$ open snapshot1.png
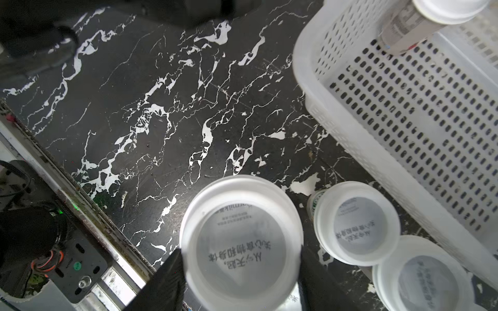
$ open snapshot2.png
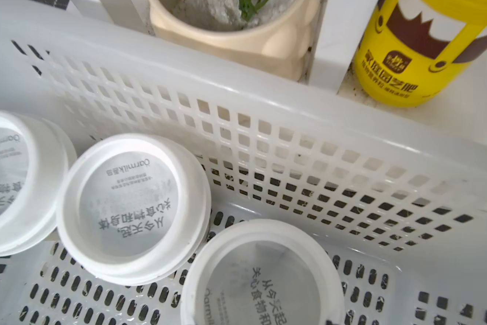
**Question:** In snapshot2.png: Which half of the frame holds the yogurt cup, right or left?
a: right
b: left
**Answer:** b: left

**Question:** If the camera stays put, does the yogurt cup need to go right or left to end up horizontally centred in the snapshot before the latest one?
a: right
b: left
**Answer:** b: left

